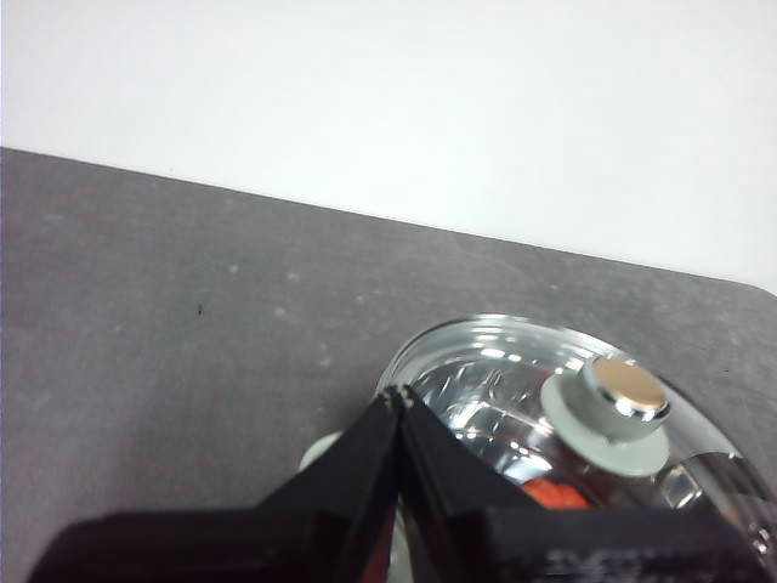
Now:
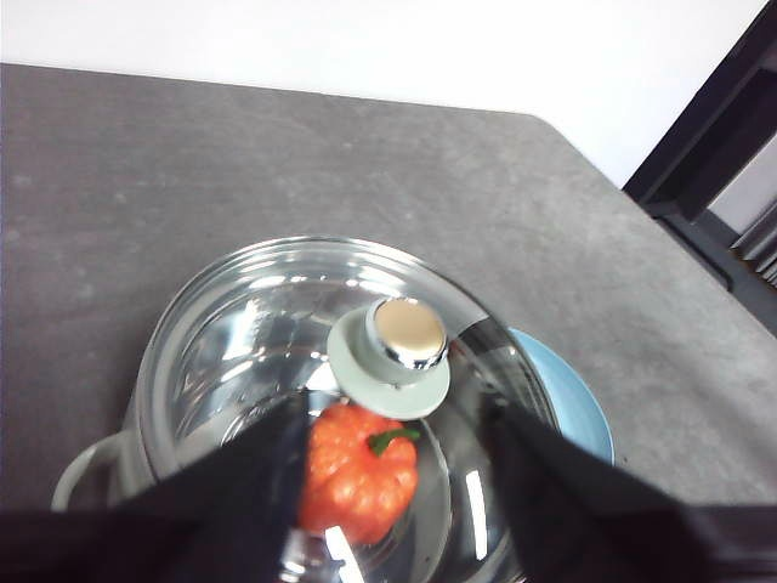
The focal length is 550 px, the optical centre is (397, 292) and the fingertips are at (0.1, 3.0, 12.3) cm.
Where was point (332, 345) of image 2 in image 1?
[546, 396]
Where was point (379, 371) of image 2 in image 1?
[594, 418]
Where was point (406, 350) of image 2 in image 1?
[623, 397]
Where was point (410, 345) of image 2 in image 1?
[628, 394]
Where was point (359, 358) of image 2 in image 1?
[574, 409]
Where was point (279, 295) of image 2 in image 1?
[493, 372]
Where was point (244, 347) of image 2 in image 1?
[455, 418]
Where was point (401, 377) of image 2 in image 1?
[616, 426]
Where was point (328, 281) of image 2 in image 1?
[539, 366]
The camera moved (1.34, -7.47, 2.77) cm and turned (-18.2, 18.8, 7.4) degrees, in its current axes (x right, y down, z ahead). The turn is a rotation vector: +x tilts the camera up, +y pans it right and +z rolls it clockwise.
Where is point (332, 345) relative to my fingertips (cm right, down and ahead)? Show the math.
Same point in image 1: (546, 396)
Lens distortion: small
Corrected for the turn = (546, 396) rotated by (18.2, -18.8, -7.4) degrees = (361, 210)
Shift in y = 210 - 345 = -135 px
Pixels from centre = 210 - 292 = -82 px
Depth = (focal length * move down - pixels from centre * move ahead) / shift = (550 * (-7.47) - (-82) * 2.77) / (-135) = (-4108.5 - (-227.14)) / (-135) = -3881.36 / (-135) = 28.8 cm
Right of the camera = (x - centre x) * depth / focal length = (332 - 397) * 28.8 / 550 = -3.4 cm
Down from the camera = (y - centre y) * depth / focal length = (345 - 292) * 28.8 / 550 = 2.8 cm
From the fingertips = (right, down, depth) - fingertips = (-3.4, 2.8, 28.8) - (0.1, 3.0, 12.3) = (-3.5, -0.2, 16.5) cm
Between the fingers? no
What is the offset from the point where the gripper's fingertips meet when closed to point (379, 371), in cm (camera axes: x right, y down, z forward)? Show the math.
Same point in image 1: (594, 418)
Lens distortion: small
Corrected for the turn = (594, 418) rotated by (18.2, -18.8, -7.4) degrees = (406, 225)
Shift in y = 225 - 371 = -146 px
Pixels from centre = 225 - 292 = -67 px
Depth = (focal length * move down - pixels from centre * move ahead) / shift = (550 * (-7.47) - (-67) * 2.77) / (-146) = (-4108.5 - (-185.59)) / (-146) = -3922.91 / (-146) = 26.9 cm
Right of the camera = (x - centre x) * depth / focal length = (379 - 397) * 26.9 / 550 = -0.9 cm
Down from the camera = (y - centre y) * depth / focal length = (371 - 292) * 26.9 / 550 = 3.9 cm
From the fingertips = (right, down, depth) - fingertips = (-0.9, 3.9, 26.9) - (0.1, 3.0, 12.3) = (-1.0, 0.9, 14.6) cm
Between the fingers? no
